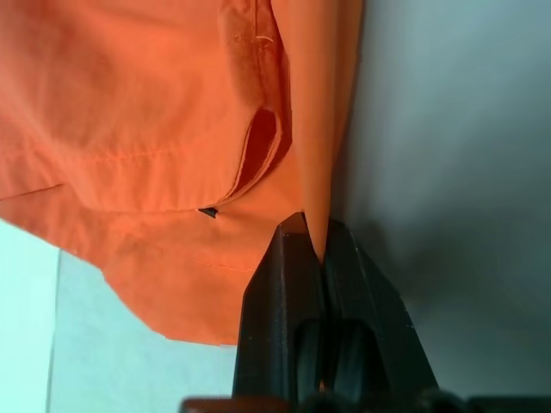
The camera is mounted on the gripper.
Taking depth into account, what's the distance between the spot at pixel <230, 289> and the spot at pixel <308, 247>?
58 mm.
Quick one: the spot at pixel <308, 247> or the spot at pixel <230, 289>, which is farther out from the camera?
The spot at pixel <230, 289>.
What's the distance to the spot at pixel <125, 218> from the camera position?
161 mm.
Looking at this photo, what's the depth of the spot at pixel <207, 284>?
127 mm.
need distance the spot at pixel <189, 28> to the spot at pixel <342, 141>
67 mm.
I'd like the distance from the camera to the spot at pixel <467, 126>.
74 mm.
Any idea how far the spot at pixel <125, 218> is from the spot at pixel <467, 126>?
145 mm.
